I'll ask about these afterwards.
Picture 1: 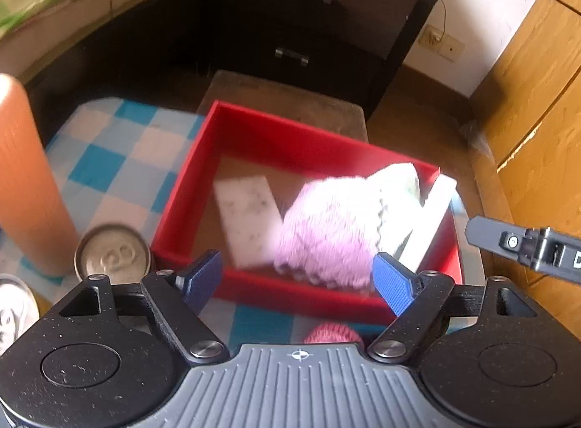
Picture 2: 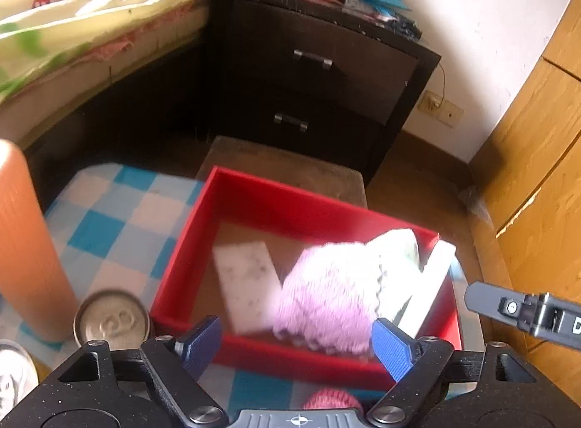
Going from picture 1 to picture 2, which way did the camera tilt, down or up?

up

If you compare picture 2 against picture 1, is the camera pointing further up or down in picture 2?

up

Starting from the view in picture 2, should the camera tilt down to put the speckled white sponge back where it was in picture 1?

yes

